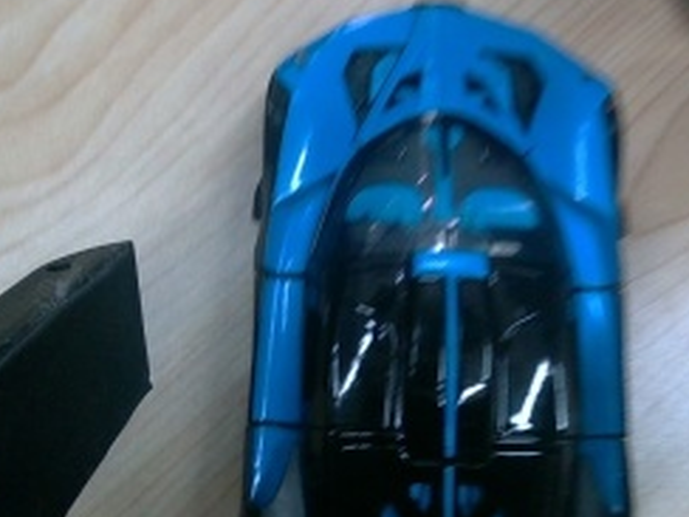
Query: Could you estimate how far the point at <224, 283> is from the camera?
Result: About 5.2 inches
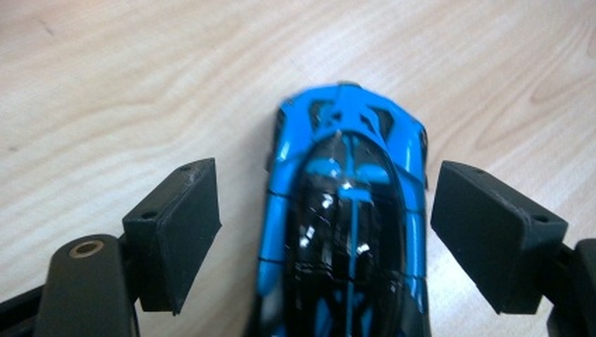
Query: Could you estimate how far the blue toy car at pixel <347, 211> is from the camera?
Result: About 4.2 inches
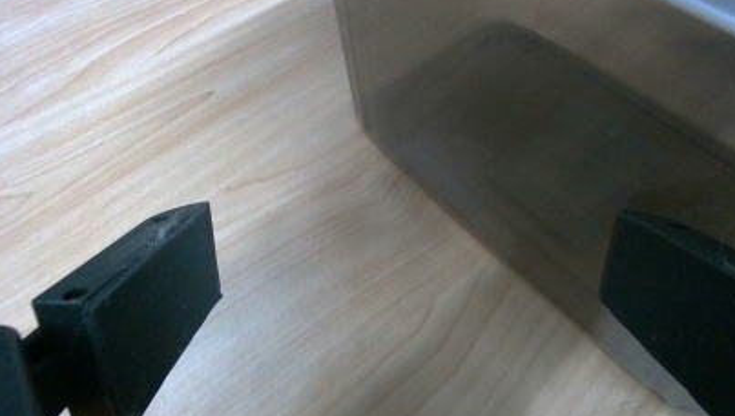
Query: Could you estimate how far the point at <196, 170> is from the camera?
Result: About 7.1 inches
